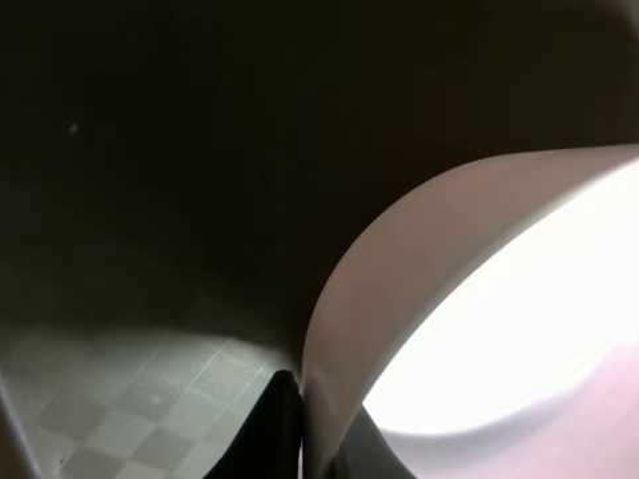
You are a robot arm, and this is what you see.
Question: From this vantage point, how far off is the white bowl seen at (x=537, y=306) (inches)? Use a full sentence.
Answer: Seen from the camera, the white bowl seen at (x=537, y=306) lies at a depth of 4.8 inches.

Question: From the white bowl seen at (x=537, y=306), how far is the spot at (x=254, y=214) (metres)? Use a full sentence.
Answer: From the white bowl seen at (x=537, y=306) to the spot at (x=254, y=214) it is 0.083 metres.

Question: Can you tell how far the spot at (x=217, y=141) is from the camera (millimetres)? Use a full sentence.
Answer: The spot at (x=217, y=141) has a depth from the camera of 84 millimetres.

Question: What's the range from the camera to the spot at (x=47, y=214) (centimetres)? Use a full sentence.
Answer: Measured from the camera, the spot at (x=47, y=214) is 7.8 centimetres away.

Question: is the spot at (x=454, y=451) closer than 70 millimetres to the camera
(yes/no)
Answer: No.

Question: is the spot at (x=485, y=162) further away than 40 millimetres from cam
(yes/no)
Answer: Yes.

